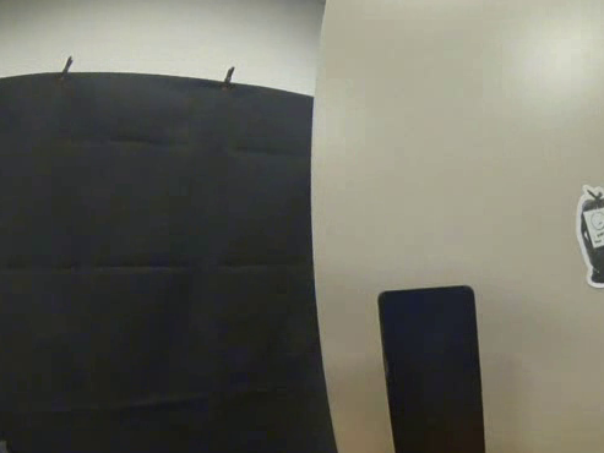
(1) How far is pixel (527,287) from where the picture was taken (mm)? Return JSON.
Solution: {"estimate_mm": 124}
(2) What's the camera depth reading for pixel (117,354) (mm)? Return JSON.
Solution: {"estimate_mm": 622}
(3) Is pixel (377,127) less than 230 millimeters out from the lens? Return JSON.
Solution: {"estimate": true}
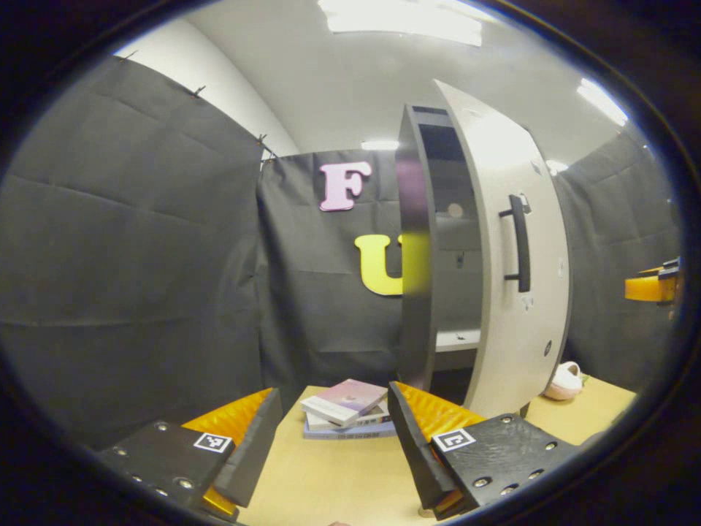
(4) How far is the cabinet at (418,248) from where the picture was taken (mm)? Return JSON.
Solution: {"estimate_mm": 542}
(5) What's the camera depth reading for the pale shelf at (458,338) (mm)? Return JSON.
Solution: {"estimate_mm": 475}
(6) Is pixel (227,234) less than 660 millimeters out from the lens? Return JSON.
Solution: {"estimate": false}
